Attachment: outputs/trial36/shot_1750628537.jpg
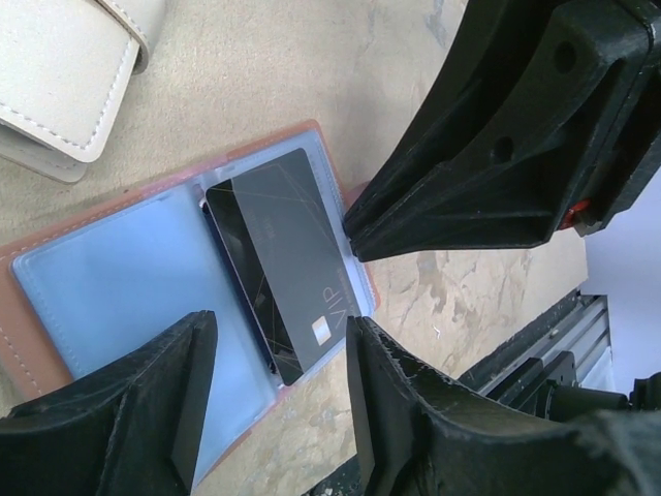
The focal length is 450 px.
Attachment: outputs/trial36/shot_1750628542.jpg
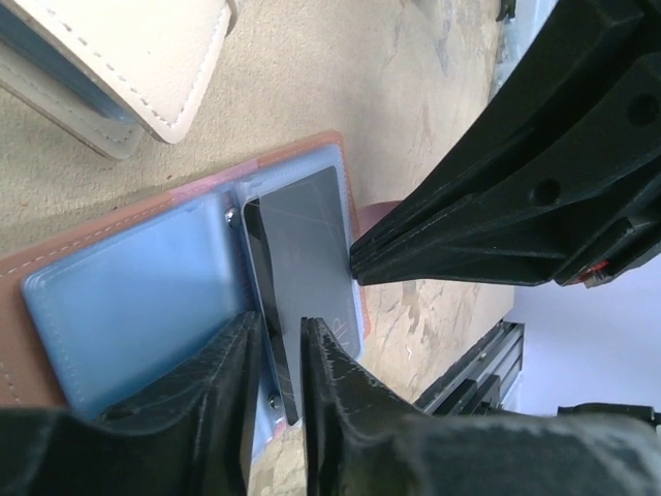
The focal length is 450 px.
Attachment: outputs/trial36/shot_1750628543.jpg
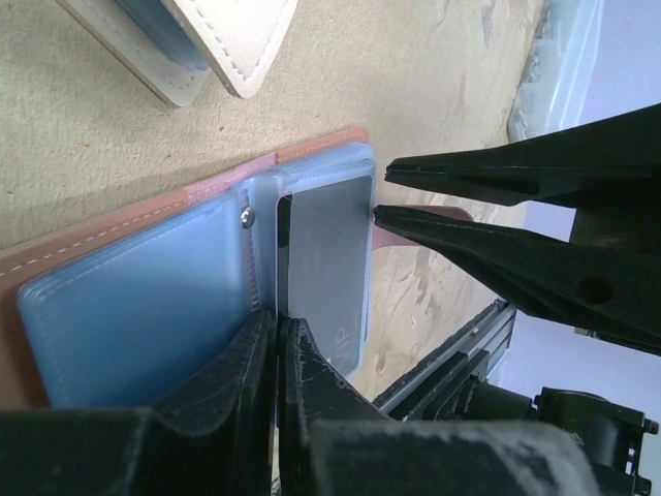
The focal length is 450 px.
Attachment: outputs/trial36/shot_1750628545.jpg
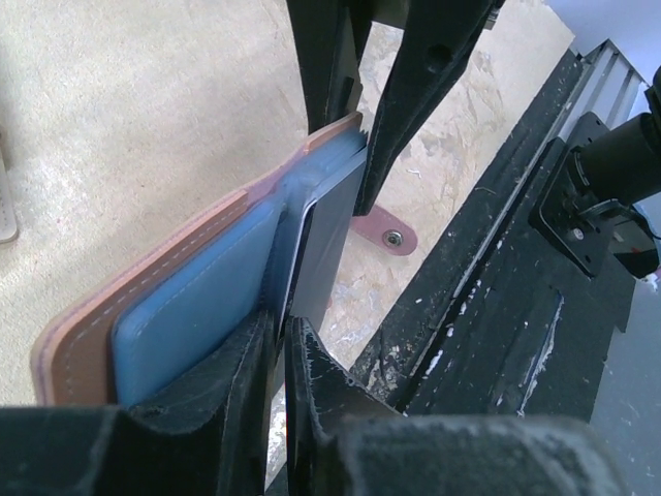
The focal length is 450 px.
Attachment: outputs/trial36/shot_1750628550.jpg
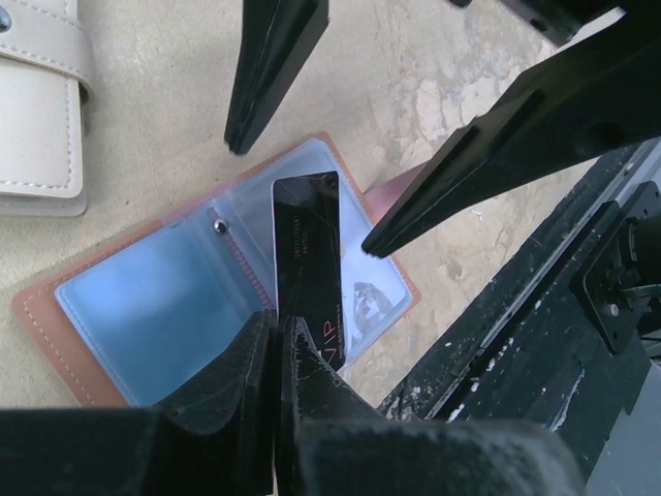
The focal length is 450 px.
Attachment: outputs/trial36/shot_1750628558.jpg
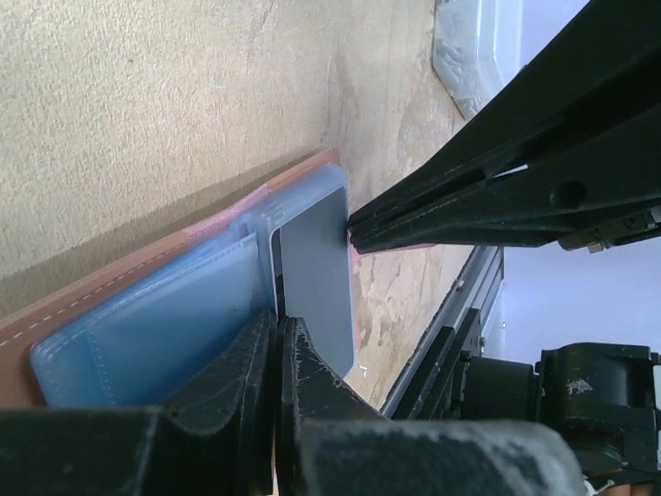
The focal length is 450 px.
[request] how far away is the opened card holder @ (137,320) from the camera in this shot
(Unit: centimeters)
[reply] approx. 10.5 cm
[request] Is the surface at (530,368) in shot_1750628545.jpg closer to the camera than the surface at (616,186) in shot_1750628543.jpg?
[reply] no
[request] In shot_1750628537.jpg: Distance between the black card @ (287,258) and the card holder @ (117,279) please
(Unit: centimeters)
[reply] approx. 6.8 cm
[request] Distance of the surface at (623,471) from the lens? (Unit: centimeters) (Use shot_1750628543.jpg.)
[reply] approx. 35.7 cm
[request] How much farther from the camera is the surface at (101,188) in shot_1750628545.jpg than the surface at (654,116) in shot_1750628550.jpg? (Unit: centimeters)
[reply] 10.9 cm
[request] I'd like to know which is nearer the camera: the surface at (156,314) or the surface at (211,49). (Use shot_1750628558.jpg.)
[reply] the surface at (156,314)
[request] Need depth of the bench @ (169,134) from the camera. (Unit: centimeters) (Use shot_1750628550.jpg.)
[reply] approx. 18.5 cm
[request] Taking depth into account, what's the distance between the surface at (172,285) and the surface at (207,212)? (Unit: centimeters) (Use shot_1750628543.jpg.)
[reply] approx. 2.2 cm
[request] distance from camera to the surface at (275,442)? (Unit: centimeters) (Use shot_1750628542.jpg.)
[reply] approx. 17.9 cm
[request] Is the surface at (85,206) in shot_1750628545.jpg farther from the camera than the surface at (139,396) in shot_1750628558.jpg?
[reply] yes
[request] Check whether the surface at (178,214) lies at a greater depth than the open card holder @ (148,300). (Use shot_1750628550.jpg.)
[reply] yes
